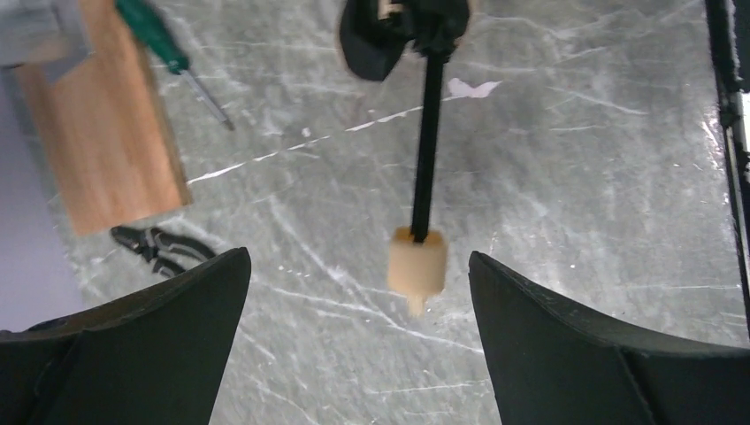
Q1. Should the hand be moved left or right to match up with the green screwdriver seen at (147, 27)?
A1. left

Q2. Please estimate the fingertips' distance from the wooden board seen at (100, 119). Report lengths in millimetres. No need to be exact.
A2. 404

Q3. Work out how far the green screwdriver seen at (147, 27) is from the camera's viewpoint. Report lengths in millimetres. No need to be exact.
A3. 337

